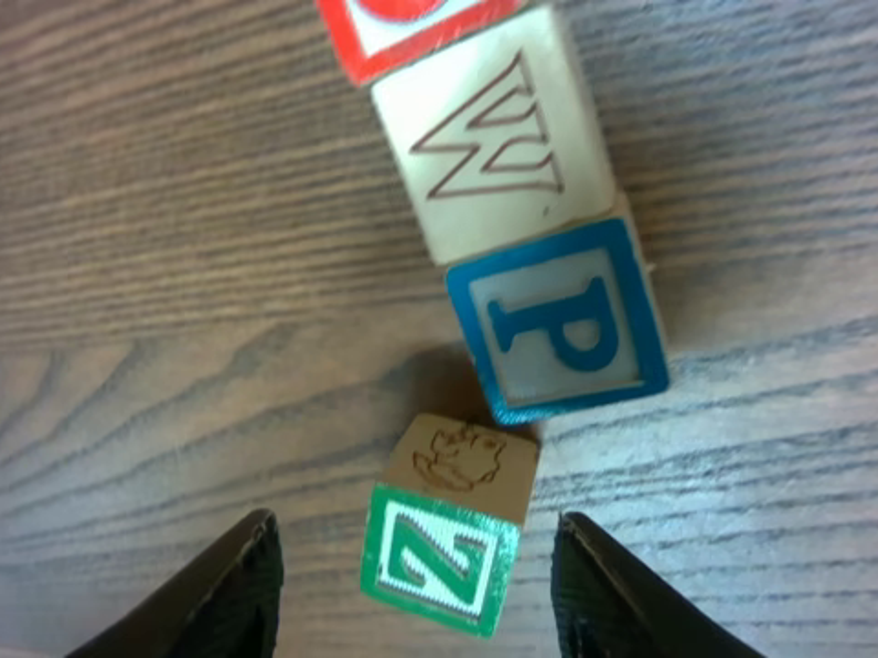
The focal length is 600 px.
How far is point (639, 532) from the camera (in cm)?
13.6
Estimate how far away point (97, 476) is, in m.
0.19
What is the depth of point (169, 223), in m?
0.15
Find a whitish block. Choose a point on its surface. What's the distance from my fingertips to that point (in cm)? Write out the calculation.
Where the fingertips would meet: at (412, 544), depth ≈ 9.5 cm
Whitish block: at (485, 110), depth ≈ 8.7 cm
Ahead = object depth - fingertip depth = 8.7 - 9.5 = -0.8 cm
Right of the fingertips ≈ 1.1 cm
Down from the fingertips ≈ -6.7 cm
Straight-line distance = √(ahead² + right² + down²) = √((-0.8)² + 1.1² + (-6.7)²) = 6.8 cm
